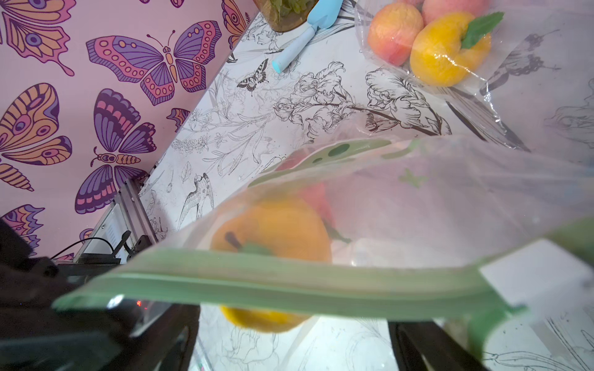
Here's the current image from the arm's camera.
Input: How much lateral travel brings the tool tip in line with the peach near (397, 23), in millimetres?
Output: 128 millimetres right to line up with the peach near (397, 23).
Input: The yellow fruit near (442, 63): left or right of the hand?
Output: Right, no doubt.
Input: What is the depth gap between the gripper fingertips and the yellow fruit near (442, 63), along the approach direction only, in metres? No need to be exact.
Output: Still 0.20 metres.
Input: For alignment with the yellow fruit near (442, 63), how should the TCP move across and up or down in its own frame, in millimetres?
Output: In the tool frame, pointing the fingers straight at the yellow fruit near (442, 63) calls for a shift of 165 millimetres right and 94 millimetres up.
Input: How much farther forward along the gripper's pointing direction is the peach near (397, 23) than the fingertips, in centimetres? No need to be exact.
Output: I'd say 25 centimetres.
